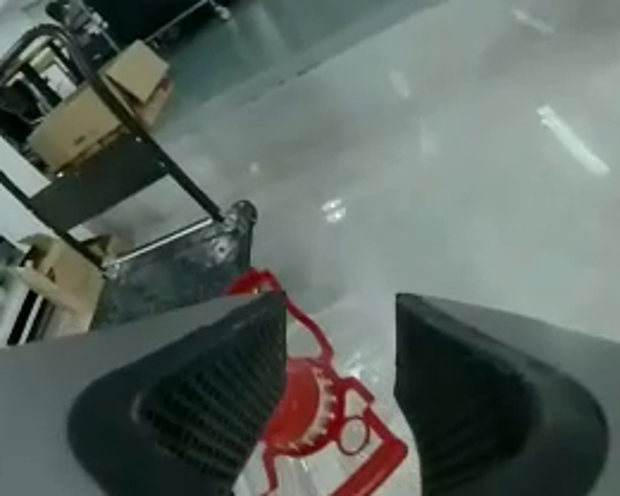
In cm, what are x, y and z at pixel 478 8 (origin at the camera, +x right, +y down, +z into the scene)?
(50.9, -68.4, 83.5)

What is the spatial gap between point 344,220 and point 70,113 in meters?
1.262

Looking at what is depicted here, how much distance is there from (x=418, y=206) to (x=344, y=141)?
1.354 ft

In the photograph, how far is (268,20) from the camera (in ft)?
5.250

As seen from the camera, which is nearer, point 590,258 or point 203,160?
point 590,258

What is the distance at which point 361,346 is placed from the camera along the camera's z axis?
2.696 feet

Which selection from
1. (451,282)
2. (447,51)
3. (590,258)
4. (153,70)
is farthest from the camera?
(153,70)

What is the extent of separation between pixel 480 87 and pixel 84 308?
1647 mm

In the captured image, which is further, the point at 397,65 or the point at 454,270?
the point at 397,65

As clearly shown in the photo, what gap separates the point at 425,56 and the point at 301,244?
2.290ft

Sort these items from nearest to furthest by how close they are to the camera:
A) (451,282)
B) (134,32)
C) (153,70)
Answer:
(451,282)
(153,70)
(134,32)

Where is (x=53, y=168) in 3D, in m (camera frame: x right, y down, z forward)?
(-1.261, -0.313, 1.561)

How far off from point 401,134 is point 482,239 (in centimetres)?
45.3

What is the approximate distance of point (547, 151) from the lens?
2.474 ft

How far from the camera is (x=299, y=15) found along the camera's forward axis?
55.48 inches

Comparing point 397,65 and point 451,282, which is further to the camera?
point 397,65

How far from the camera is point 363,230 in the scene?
970 mm

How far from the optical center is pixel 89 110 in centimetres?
132.2

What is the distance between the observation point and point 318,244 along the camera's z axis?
1.033 metres

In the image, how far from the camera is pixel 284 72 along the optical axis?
107.4cm

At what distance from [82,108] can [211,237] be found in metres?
0.936

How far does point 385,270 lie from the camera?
878 mm

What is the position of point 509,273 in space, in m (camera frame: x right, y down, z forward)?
(0.402, 0.069, 0.700)
